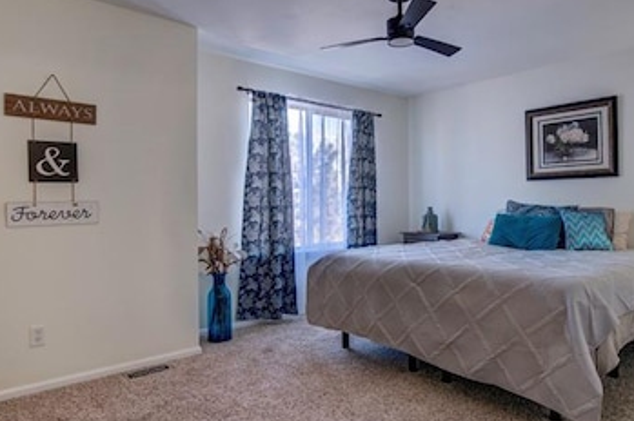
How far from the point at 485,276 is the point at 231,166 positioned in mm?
2719

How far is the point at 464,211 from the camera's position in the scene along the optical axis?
5141mm

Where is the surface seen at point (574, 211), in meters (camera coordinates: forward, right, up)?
(3.71, 2.21, 0.00)

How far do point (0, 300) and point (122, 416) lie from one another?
1.04 meters

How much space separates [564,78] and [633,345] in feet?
8.06

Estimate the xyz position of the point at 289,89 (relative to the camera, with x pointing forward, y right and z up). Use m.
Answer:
(4.78, -0.23, 1.22)

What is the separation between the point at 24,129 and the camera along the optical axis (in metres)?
3.08

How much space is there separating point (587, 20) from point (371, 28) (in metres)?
1.58

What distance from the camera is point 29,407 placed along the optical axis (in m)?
2.87

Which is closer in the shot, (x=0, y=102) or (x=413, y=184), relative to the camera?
(x=0, y=102)

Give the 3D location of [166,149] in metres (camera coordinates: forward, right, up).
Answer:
(3.58, -1.05, 0.45)

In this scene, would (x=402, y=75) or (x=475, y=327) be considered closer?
(x=475, y=327)

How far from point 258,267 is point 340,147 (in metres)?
1.60

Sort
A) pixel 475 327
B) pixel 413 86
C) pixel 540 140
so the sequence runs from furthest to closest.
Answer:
1. pixel 413 86
2. pixel 540 140
3. pixel 475 327

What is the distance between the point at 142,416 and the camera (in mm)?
2652

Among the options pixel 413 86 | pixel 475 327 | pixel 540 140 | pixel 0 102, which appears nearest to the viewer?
pixel 475 327

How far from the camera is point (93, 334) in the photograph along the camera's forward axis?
130 inches

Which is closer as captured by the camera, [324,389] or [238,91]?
[324,389]

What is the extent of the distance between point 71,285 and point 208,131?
1727 mm

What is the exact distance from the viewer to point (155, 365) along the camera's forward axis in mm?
3455

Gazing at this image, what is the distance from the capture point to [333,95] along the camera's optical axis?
16.7 ft

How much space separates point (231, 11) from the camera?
10.8 ft

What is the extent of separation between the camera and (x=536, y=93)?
4385 millimetres
